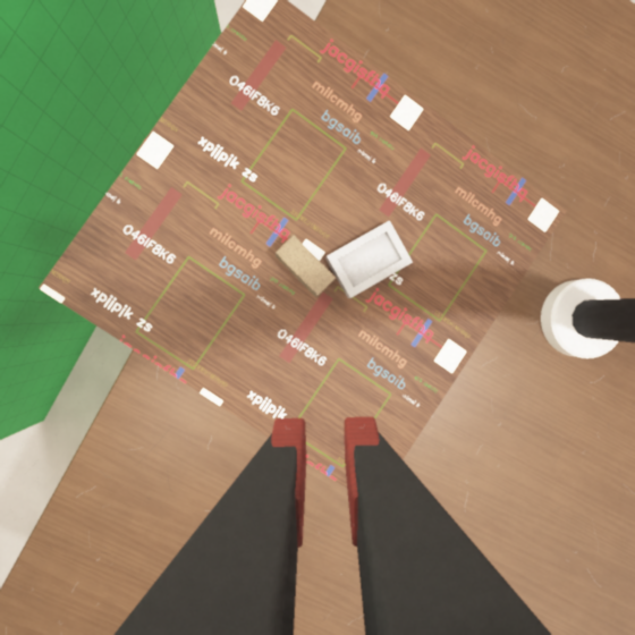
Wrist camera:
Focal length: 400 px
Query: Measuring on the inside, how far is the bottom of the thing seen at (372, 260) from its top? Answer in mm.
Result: 8
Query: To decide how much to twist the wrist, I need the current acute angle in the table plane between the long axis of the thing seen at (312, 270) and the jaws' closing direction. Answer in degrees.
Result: 46
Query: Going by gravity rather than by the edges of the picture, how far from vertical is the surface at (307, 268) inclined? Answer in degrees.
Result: 90
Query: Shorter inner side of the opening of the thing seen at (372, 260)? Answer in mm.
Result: 35
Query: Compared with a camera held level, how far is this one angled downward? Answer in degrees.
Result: 85
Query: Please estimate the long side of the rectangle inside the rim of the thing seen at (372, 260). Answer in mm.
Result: 62
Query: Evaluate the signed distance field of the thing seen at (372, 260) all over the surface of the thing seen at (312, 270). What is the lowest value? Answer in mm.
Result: 6
